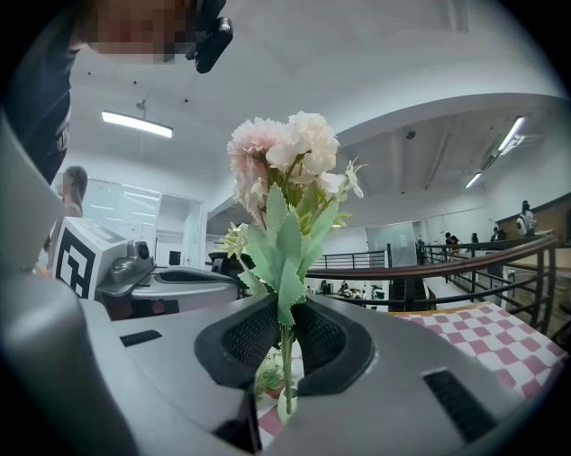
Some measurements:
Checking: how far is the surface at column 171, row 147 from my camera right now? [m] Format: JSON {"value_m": 2.467}
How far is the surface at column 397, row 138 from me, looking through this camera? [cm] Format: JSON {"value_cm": 235.0}
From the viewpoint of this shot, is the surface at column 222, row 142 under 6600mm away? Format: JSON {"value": true}
